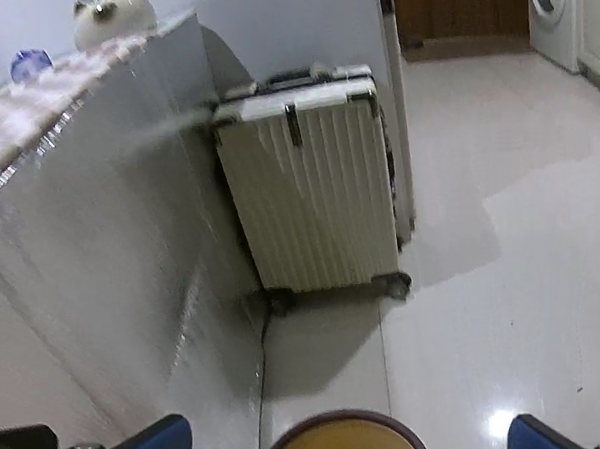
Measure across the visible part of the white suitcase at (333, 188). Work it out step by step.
Physical size ~ 34.0 cm
Edge pixels: (235, 206), (391, 178)
Size in the image = sqrt((391 - 235)**2 + (206 - 178)**2) = 158 px
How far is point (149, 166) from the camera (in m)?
0.652
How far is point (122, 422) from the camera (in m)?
0.500
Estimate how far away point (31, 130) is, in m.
0.381
